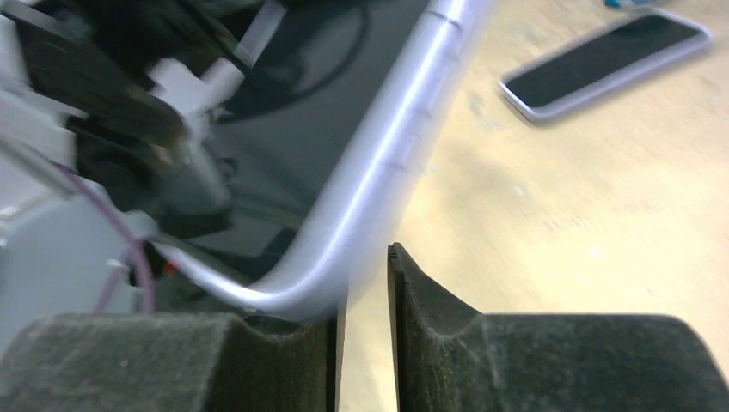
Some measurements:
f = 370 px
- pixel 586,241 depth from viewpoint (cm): 23
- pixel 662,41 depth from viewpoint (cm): 30
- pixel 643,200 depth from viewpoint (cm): 24
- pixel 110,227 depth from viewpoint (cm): 48
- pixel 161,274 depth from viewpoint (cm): 37
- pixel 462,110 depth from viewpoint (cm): 36
